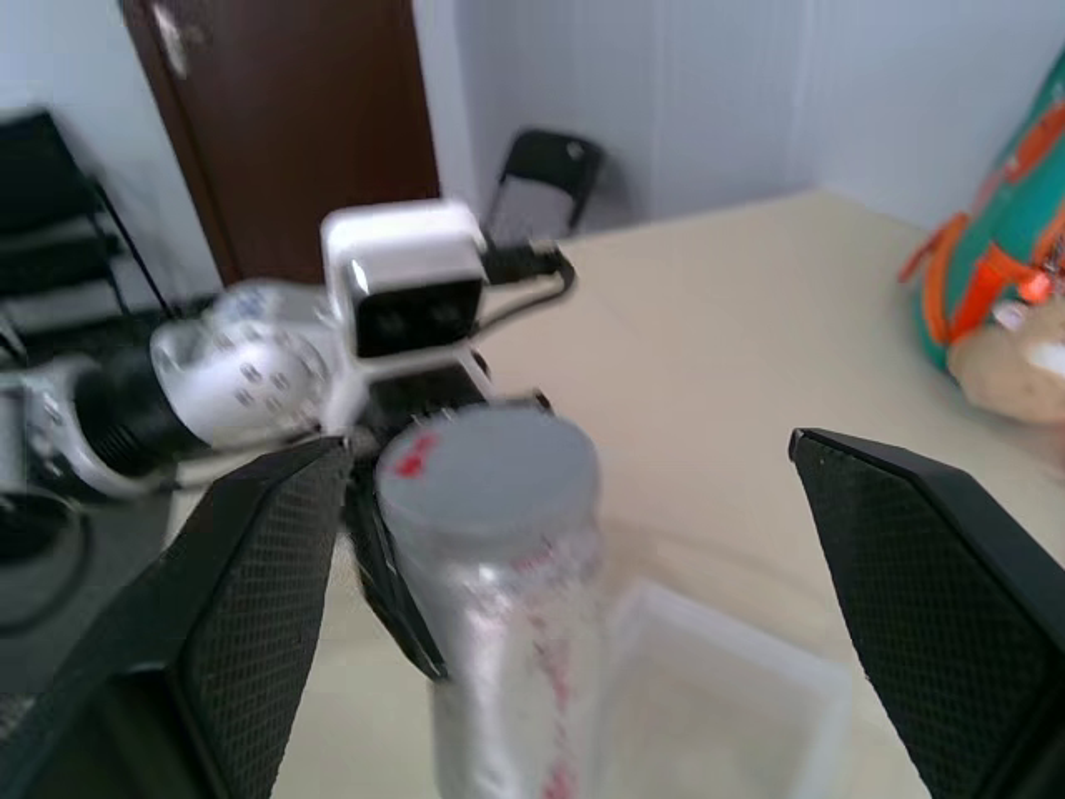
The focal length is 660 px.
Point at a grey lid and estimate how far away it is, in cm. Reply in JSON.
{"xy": [486, 478], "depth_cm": 15.5}
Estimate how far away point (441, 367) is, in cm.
25.0
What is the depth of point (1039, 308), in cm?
41.0
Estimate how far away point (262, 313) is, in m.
0.289
